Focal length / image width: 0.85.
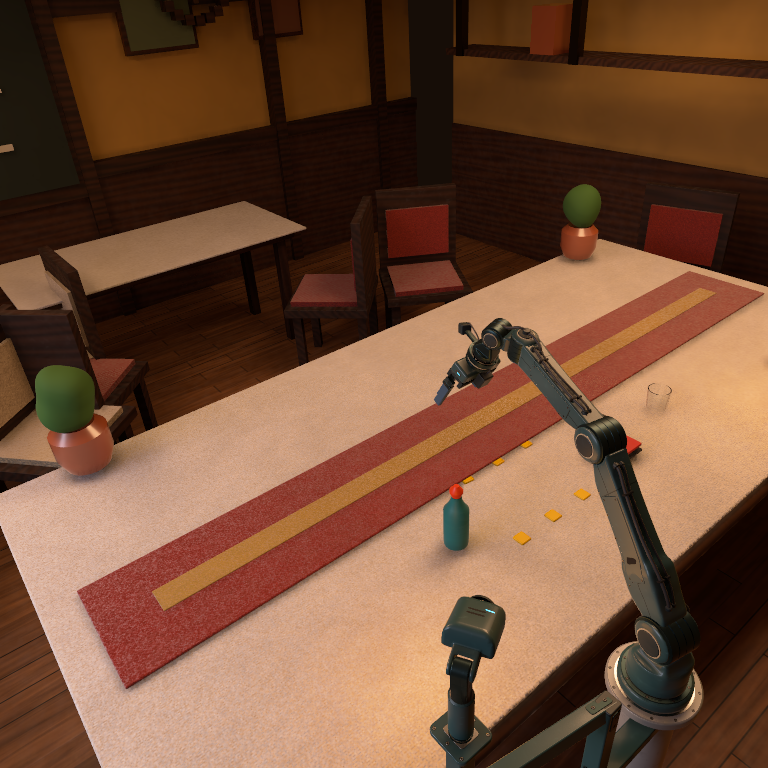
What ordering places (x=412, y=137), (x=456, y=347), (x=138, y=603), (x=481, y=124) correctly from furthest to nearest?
(x=412, y=137) → (x=481, y=124) → (x=456, y=347) → (x=138, y=603)

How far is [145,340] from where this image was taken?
4.56 meters

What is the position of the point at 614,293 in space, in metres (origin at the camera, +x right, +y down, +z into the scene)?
(1.060, -0.416, 3.016)

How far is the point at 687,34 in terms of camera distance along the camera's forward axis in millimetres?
3826

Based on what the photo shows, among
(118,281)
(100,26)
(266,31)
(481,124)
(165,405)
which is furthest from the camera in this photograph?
(481,124)

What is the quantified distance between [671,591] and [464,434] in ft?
3.47

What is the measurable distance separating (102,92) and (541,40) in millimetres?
2832

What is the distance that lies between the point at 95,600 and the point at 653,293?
8.313ft

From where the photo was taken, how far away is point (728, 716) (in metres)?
2.12

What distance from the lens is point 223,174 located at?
16.383ft

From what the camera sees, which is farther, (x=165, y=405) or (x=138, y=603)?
(x=165, y=405)

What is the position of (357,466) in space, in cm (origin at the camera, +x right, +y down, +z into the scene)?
(-8.3, 25.9, 205.9)

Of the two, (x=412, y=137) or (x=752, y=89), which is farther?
(x=412, y=137)

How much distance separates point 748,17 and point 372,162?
10.061 feet

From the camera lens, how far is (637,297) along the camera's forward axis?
2969 millimetres

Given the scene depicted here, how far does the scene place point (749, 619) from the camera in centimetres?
242.0

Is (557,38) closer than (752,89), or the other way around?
(752,89)

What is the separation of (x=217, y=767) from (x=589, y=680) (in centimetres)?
142.4

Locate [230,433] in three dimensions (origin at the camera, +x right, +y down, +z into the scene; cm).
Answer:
(-53.0, 17.1, 226.5)

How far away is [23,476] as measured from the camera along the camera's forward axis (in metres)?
2.63

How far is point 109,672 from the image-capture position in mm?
1507

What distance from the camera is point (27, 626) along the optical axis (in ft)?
8.45

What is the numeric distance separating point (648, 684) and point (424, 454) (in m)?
1.01
